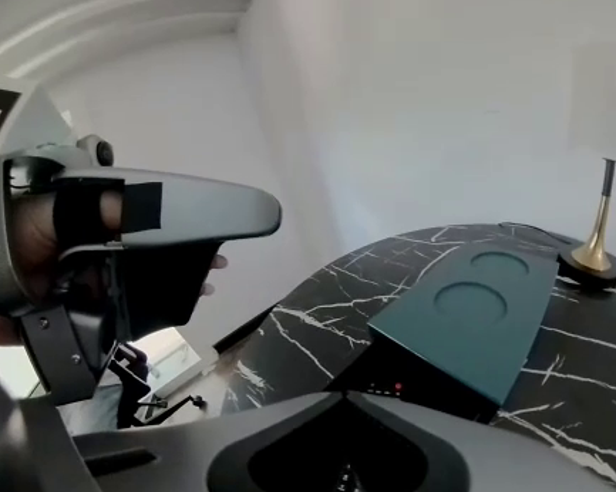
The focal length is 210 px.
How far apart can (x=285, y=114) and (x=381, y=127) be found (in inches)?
25.48

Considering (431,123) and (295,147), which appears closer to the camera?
(431,123)

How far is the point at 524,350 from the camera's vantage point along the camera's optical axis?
107 mm

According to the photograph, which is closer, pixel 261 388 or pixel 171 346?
pixel 261 388

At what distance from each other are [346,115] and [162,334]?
6.165 feet

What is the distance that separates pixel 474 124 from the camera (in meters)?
0.426

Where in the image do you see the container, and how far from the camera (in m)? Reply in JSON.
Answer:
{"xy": [478, 303], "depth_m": 0.177}

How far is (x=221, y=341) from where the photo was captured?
4.715 ft

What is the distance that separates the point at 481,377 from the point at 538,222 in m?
0.527

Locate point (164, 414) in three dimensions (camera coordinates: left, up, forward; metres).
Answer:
(0.898, -0.914, 0.939)

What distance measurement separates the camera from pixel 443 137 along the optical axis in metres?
0.514

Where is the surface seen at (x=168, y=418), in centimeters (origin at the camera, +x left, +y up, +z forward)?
(95.2, -102.3, 101.7)

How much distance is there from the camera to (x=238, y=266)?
1447 millimetres

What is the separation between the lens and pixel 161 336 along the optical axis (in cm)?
149.8

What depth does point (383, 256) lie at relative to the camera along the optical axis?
48.5 centimetres

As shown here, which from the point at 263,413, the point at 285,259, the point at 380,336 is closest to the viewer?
the point at 263,413

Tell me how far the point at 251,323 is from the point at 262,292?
0.836ft

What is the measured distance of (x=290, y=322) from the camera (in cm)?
37.5
